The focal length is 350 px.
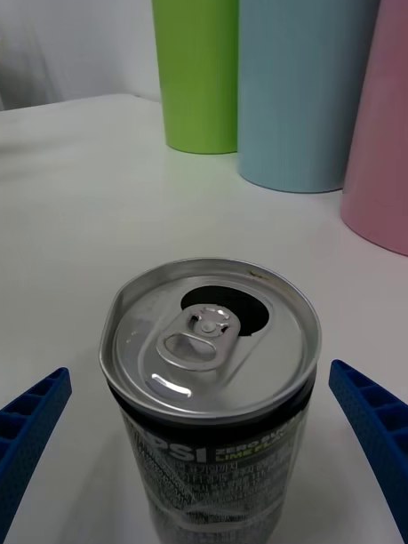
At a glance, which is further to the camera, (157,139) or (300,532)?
(157,139)

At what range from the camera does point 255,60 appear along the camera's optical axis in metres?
0.342

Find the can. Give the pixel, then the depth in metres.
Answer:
(212, 388), 0.071 metres

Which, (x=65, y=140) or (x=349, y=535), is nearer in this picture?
(x=349, y=535)

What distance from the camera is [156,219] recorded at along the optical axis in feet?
1.140

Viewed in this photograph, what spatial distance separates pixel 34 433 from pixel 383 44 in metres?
0.311

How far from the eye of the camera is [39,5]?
1.185m

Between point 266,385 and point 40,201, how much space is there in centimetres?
38.6

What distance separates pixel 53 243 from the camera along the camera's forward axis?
314 millimetres

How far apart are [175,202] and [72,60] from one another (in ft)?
3.487

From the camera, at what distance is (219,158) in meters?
0.488

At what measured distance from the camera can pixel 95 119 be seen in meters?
0.703

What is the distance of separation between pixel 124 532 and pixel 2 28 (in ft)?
7.229

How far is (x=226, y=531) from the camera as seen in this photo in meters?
0.096

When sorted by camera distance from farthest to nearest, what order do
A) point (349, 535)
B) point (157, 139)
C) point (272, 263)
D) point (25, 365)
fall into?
point (157, 139) > point (272, 263) > point (25, 365) > point (349, 535)

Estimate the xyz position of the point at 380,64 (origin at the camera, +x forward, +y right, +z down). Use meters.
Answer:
(0.253, 0.127, -0.150)

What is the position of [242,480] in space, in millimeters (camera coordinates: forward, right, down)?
(78, 9, 47)

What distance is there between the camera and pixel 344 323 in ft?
0.742
